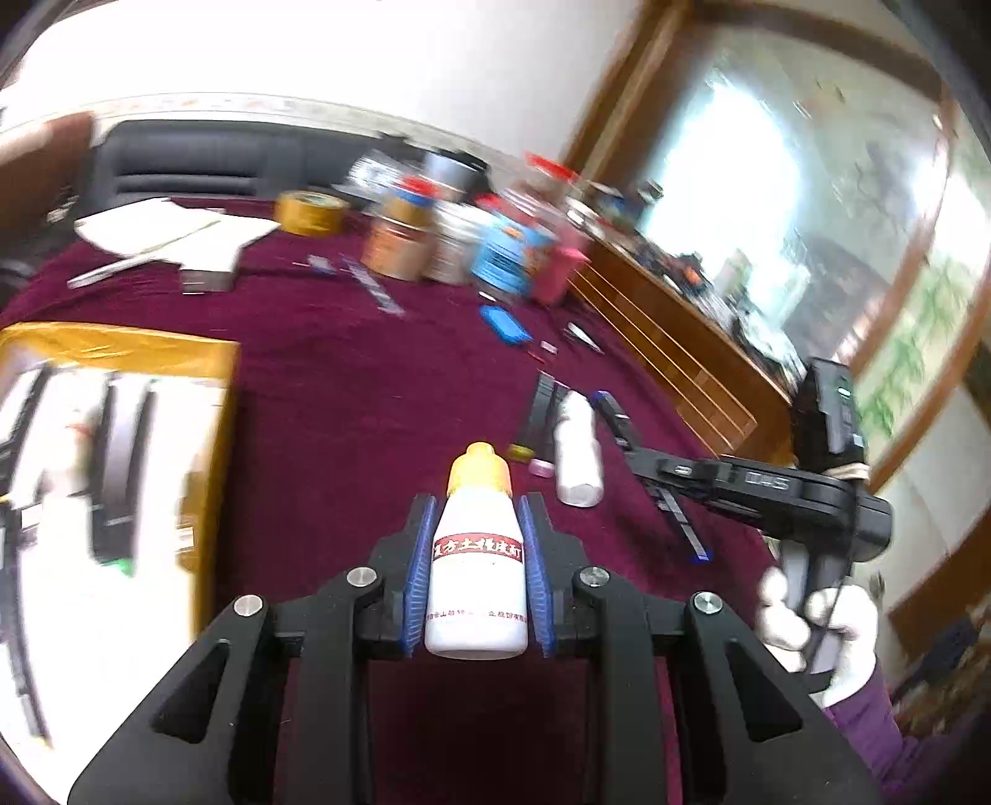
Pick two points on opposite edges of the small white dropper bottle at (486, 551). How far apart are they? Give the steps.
True span ≈ 2.4 cm
Edge pixels: (432, 551), (524, 551)
Span in the image = 524 − 432 = 92 px
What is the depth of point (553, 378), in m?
0.42
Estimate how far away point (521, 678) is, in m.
0.17
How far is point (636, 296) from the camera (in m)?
1.14
